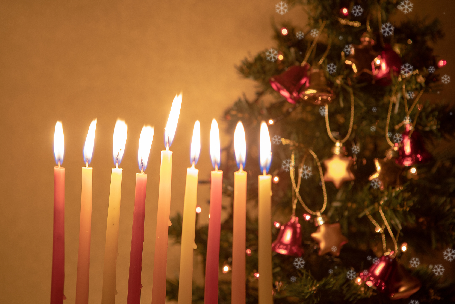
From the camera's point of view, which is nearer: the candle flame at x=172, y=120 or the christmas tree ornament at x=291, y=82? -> the candle flame
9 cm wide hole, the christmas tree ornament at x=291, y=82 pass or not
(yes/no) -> yes
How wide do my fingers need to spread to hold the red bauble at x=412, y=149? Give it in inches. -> approx. 1.7 in
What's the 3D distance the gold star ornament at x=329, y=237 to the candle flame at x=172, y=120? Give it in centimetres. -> approx. 24.0 cm
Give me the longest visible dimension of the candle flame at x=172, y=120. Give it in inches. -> approx. 1.6 in
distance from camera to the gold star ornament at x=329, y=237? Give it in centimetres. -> approx. 44.5 cm
